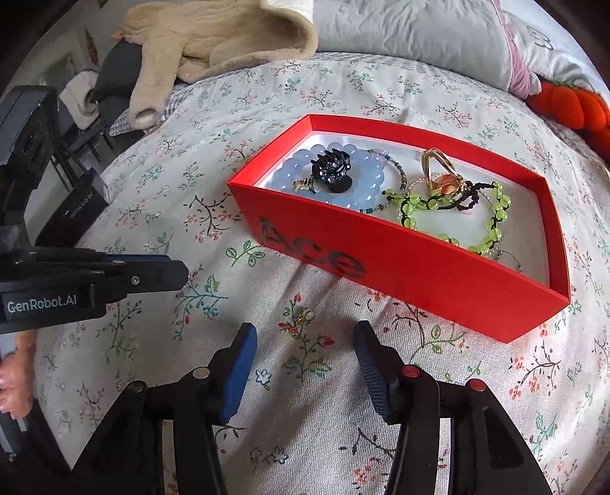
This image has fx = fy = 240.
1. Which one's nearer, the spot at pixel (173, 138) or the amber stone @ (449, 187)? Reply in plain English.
The amber stone @ (449, 187) is closer.
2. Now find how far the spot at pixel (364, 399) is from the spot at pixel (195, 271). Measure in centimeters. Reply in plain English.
Roughly 13.8 cm.
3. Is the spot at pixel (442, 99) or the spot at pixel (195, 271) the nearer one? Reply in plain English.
The spot at pixel (195, 271) is the nearer one.
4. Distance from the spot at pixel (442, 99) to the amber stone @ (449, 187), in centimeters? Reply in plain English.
Roughly 28.7 cm in a straight line.
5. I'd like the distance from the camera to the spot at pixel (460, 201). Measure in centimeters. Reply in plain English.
9.6 cm from the camera.
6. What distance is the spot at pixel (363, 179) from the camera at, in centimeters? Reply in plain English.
It's 12.2 cm away.
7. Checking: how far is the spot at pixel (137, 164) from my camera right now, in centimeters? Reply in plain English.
The spot at pixel (137, 164) sits about 28.0 cm away.
